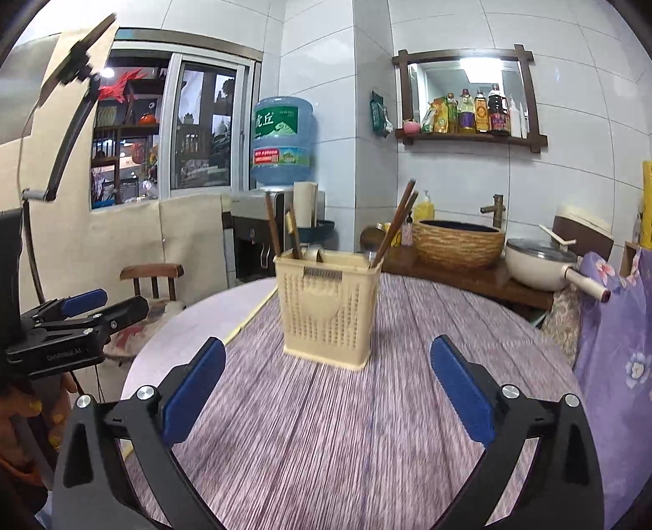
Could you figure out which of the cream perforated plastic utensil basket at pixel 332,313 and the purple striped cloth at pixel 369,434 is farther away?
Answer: the cream perforated plastic utensil basket
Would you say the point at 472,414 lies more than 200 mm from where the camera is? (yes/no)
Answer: no
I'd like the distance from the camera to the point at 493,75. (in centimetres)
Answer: 77.8 cm
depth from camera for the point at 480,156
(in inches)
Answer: 38.0 in
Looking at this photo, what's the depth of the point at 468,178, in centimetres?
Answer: 103.0 cm
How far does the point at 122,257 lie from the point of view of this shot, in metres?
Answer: 0.753 m
